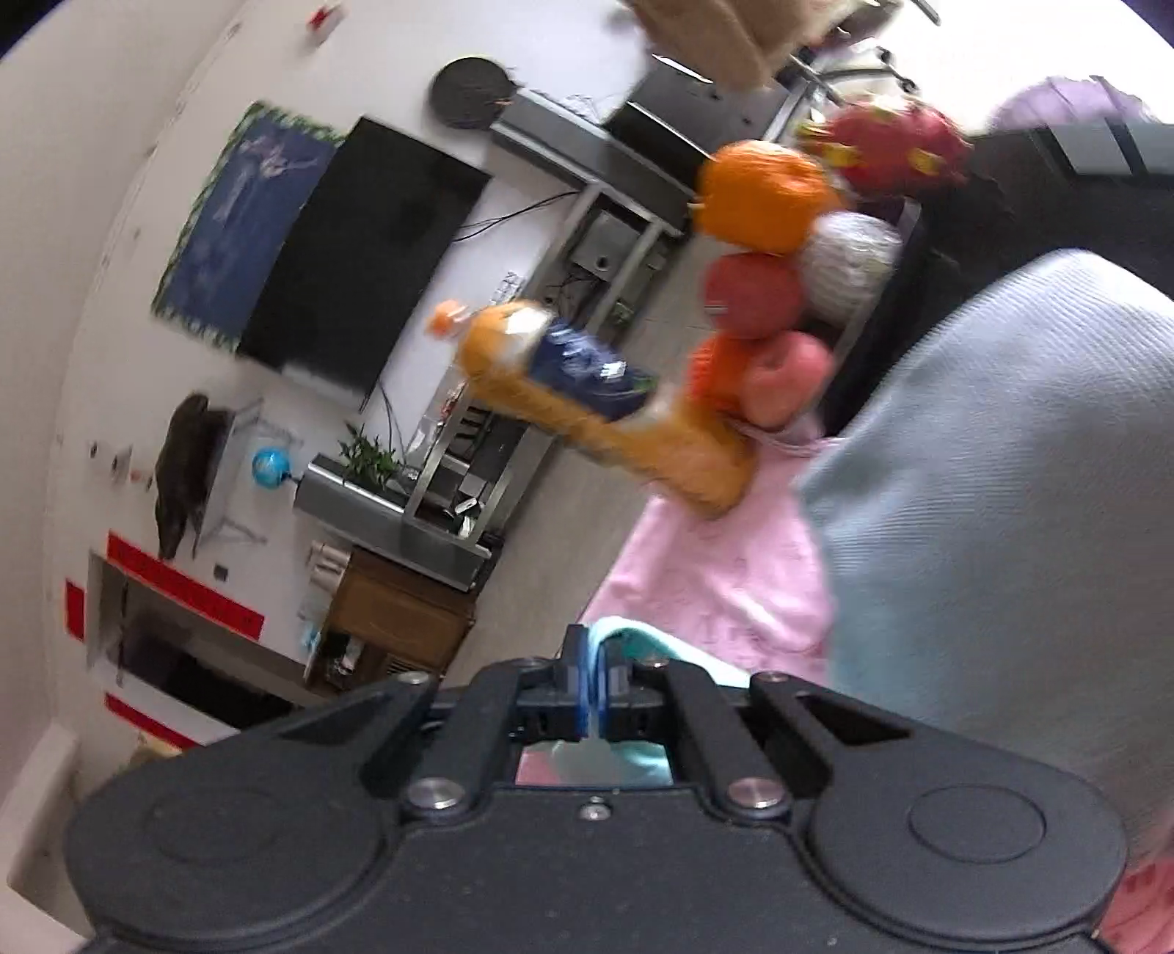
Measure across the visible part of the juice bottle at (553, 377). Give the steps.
Real size ≈ 30.0 cm
Endpoints: (436, 311), (746, 488)
Size in pixels = √((746 − 436)² + (488 − 311)²) = 357 px
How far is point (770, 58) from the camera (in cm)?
102.0
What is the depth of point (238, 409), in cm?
201.4
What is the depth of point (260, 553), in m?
2.458
